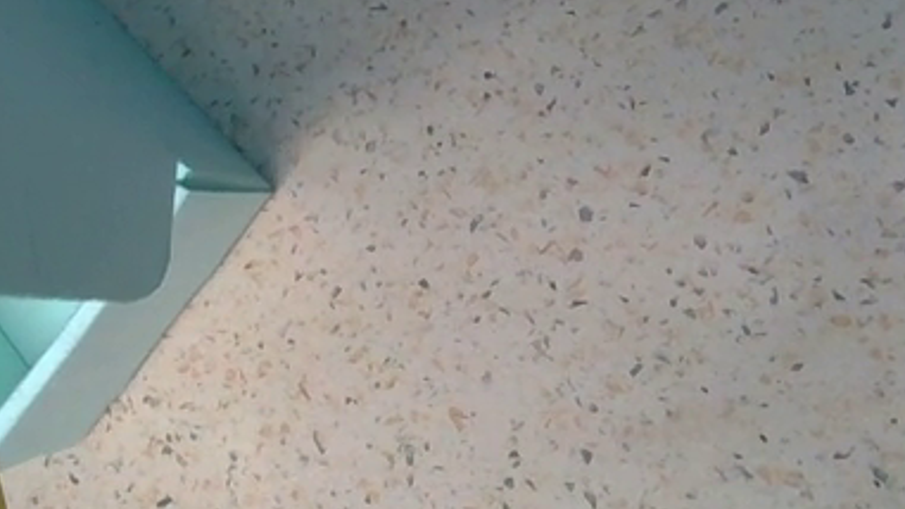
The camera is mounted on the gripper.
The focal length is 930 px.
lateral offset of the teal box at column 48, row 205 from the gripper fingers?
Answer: Left by 8.1 cm
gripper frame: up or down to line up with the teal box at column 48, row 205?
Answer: Down
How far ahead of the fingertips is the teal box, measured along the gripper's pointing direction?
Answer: 9.1 cm
